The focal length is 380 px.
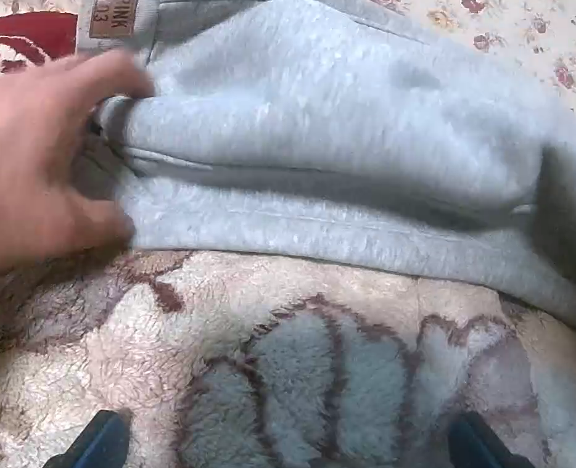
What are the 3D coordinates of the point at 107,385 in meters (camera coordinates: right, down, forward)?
(-0.061, 0.048, 0.109)

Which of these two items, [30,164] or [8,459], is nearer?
[8,459]

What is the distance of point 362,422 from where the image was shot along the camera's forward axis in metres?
0.101

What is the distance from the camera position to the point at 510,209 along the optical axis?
135 mm

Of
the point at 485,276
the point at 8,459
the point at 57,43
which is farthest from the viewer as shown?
the point at 57,43

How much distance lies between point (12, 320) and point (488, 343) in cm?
19.4

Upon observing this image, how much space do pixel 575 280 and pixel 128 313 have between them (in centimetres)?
19.6

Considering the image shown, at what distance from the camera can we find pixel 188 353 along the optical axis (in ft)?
0.395

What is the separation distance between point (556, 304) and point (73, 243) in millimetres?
209

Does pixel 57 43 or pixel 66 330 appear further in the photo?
pixel 57 43

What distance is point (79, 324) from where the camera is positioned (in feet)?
0.422

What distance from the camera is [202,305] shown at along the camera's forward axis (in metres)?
0.140

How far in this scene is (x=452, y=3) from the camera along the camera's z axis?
11.85 inches

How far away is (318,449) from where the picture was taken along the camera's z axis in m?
0.094

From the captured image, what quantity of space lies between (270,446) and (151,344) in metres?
0.056

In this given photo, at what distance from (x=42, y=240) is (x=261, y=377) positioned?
0.093 m

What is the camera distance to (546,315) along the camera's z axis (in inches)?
5.86

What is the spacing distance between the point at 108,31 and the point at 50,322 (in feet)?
0.748

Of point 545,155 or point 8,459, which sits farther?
point 545,155

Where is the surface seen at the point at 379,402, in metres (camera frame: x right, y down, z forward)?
(0.029, 0.051, 0.106)

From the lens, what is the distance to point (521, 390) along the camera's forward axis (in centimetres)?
11.0

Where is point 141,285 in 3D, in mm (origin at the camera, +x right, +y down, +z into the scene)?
(-60, 20, 148)

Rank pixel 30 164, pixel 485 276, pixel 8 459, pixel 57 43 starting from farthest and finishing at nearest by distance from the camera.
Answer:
pixel 57 43, pixel 485 276, pixel 30 164, pixel 8 459
